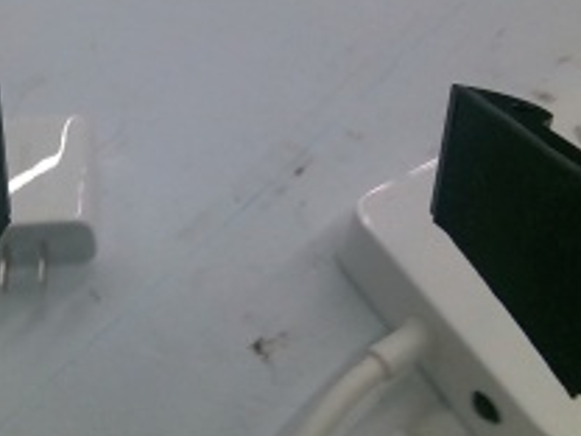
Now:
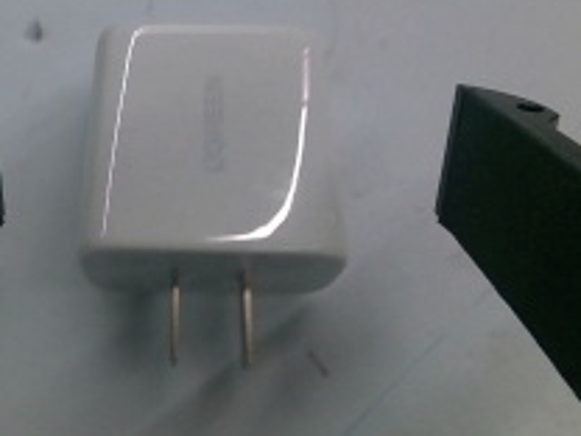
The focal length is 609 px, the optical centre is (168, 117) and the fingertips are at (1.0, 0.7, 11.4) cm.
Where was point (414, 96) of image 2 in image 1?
[166, 152]
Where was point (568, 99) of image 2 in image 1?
[255, 143]
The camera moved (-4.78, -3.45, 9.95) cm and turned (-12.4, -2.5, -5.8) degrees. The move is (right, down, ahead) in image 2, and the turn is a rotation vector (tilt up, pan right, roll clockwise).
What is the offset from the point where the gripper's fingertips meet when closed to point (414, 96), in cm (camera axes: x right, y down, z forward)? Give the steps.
Same point in image 1: (166, 152)
Lens distortion: small
Without the rotation = (166, 152) rotated by (12.4, 2.5, 5.8) degrees = (196, 20)
Shift in x = 196 - 414 = -218 px
Pixels from centre = 196 - 168 = 28 px
Depth = (focal length * move right - pixels from centre * move ahead) / shift = (609 * (-4.78) - 28 * 9.95) / (-218) = (-2911.02 - 278.6) / (-218) = -3189.62 / (-218) = 14.6 cm
Right of the camera = (x - centre x) * depth / focal length = (414 - 168) * 14.6 / 609 = 5.9 cm
Down from the camera = (y - centre y) * depth / focal length = (96 - 117) * 14.6 / 609 = -0.5 cm
From the fingertips = (right, down, depth) - fingertips = (5.9, -0.5, 14.6) - (1.0, 0.7, 11.4) = (4.9, -1.2, 3.2) cm
Between the fingers? no
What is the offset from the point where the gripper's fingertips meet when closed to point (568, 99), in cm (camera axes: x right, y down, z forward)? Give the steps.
Same point in image 1: (255, 143)
Lens distortion: small
Without the rotation = (255, 143) rotated by (12.4, 2.5, 5.8) degrees = (287, 20)
Shift in x = 287 - 568 = -281 px
Pixels from centre = 287 - 168 = 119 px
Depth = (focal length * move right - pixels from centre * move ahead) / shift = (609 * (-4.78) - 119 * 9.95) / (-281) = (-2911.02 - 1184.05) / (-281) = -4095.07 / (-281) = 14.6 cm
Right of the camera = (x - centre x) * depth / focal length = (568 - 168) * 14.6 / 609 = 9.6 cm
Down from the camera = (y - centre y) * depth / focal length = (99 - 117) * 14.6 / 609 = -0.4 cm
From the fingertips = (right, down, depth) - fingertips = (9.6, -0.4, 14.6) - (1.0, 0.7, 11.4) = (8.6, -1.1, 3.2) cm
Between the fingers? no
